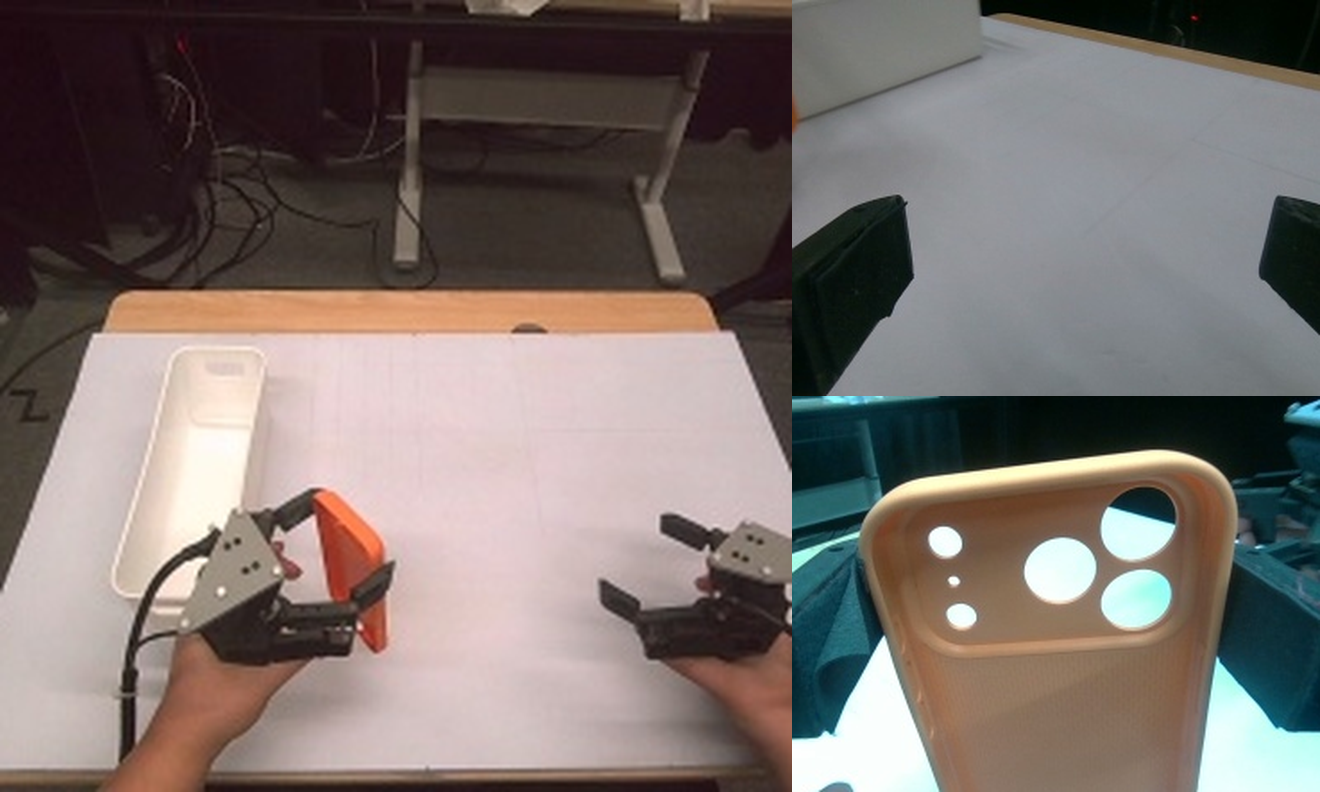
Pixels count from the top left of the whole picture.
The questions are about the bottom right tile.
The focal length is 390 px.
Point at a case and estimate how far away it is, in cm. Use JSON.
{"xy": [1056, 665], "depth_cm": 9.6}
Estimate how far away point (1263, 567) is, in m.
0.082
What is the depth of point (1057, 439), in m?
1.469
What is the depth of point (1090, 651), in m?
0.094
